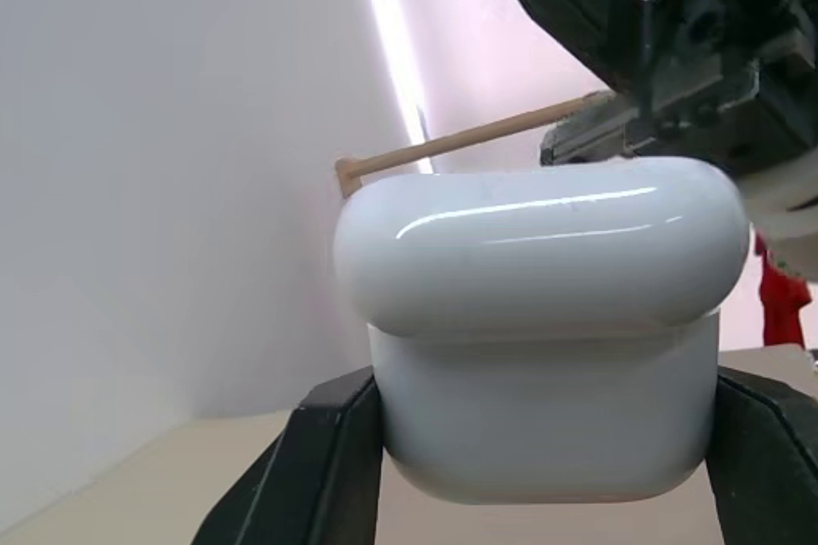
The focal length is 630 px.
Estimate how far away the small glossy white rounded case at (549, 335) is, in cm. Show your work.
Physical span ≈ 4.8 cm
Edges: (370, 346), (717, 325)
Span in pixels = √((717 − 370)² + (346 − 325)²) = 348 px
Distance = focal length × physical span ÷ span in pixels = 630 × 4.8 ÷ 348 = 8.7 cm
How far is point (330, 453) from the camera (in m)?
0.07
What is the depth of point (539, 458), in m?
0.09
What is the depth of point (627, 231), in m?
0.07
